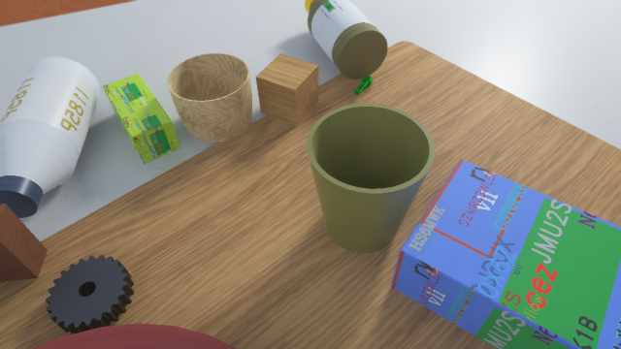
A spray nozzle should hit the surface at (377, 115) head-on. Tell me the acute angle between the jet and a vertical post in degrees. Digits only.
81
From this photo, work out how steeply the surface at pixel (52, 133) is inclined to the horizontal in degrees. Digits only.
50
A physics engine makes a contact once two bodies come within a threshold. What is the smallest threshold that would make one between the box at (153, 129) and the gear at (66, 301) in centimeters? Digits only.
9
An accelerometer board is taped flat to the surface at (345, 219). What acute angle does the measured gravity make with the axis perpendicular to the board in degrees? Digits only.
82
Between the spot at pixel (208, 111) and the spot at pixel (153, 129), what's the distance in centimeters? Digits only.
4
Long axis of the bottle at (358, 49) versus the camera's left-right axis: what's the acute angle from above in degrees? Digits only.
68
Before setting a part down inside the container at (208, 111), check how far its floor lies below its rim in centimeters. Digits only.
4
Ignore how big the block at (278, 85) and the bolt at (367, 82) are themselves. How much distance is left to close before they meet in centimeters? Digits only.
3
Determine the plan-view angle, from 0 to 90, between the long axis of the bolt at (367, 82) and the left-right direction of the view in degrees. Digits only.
57
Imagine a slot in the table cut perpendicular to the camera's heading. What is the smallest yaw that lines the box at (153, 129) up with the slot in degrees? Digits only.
56
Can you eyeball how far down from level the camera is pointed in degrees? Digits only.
48
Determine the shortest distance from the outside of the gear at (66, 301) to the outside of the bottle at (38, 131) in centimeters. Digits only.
5
